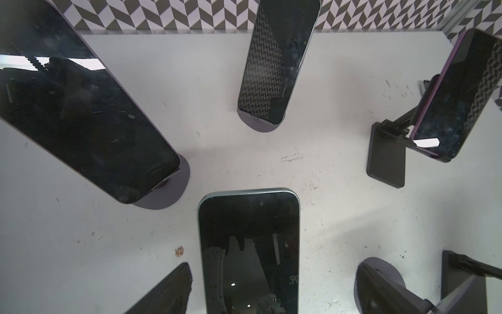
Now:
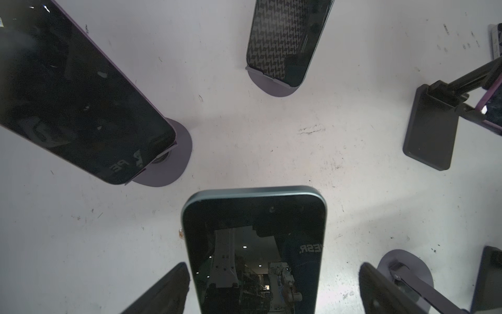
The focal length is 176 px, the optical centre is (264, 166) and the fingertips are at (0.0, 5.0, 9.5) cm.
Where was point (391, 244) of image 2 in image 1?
[365, 252]
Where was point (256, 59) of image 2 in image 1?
[242, 102]
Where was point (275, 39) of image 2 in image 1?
[258, 87]
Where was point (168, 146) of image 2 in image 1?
[173, 171]
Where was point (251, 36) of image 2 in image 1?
[241, 85]
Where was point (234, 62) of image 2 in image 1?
[227, 106]
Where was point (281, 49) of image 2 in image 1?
[264, 94]
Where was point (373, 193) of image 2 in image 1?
[346, 209]
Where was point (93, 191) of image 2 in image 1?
[95, 215]
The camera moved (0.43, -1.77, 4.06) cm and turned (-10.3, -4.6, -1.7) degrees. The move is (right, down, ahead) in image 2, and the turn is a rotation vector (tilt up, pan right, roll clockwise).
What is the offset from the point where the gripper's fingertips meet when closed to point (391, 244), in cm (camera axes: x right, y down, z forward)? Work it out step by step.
Same point in image 1: (365, 252)
Lens distortion: small, but non-square pixels can throw off triangulation
Estimated depth ≈ 23.9 cm
Right of the camera ≈ 17.0 cm
Down from the camera ≈ 9.7 cm
From the fingertips = (right, down, depth) - fingertips = (17.0, 9.7, 23.9) - (0.0, 5.0, 9.5) = (17.0, 4.7, 14.4) cm
Between the fingers? no
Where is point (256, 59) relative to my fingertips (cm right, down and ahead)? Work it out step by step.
Same point in image 1: (242, 102)
Lens distortion: small
Corrected for the turn = (242, 102) rotated by (10.3, 4.6, 1.7) degrees = (258, 63)
Disparity in y = 63 - 59 = 4 px, too small to triangulate
Estimated depth ≈ 22.8 cm
Right of the camera ≈ -1.1 cm
Down from the camera ≈ -13.2 cm
From the fingertips = (right, down, depth) - fingertips = (-1.1, -13.2, 22.8) - (0.0, 5.0, 9.5) = (-1.1, -18.2, 13.3) cm
Between the fingers? no
